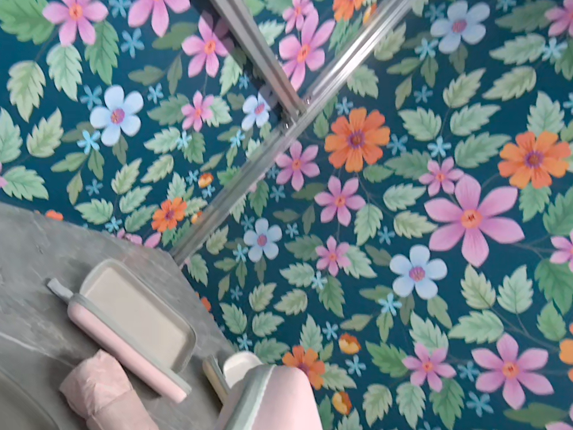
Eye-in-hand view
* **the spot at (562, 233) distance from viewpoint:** 70 cm
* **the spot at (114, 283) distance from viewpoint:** 49 cm
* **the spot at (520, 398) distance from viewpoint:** 66 cm
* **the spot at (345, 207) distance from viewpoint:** 82 cm
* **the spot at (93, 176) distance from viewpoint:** 59 cm
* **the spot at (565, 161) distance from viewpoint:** 72 cm
